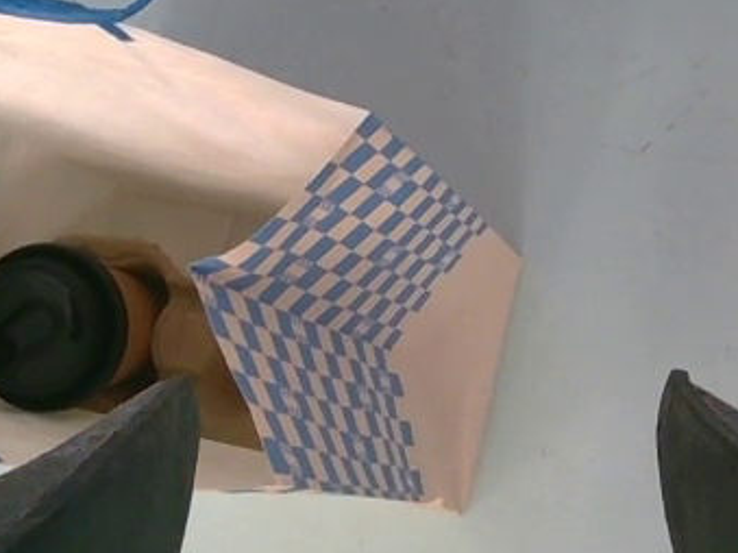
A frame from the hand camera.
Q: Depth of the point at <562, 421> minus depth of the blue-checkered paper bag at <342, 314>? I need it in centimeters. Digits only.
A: 15.1
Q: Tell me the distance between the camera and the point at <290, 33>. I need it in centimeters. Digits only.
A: 63.0
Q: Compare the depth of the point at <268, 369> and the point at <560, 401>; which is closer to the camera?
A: point at <268, 369>
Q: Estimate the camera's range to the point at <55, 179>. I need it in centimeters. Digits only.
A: 56.9
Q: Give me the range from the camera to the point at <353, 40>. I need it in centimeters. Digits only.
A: 61.5
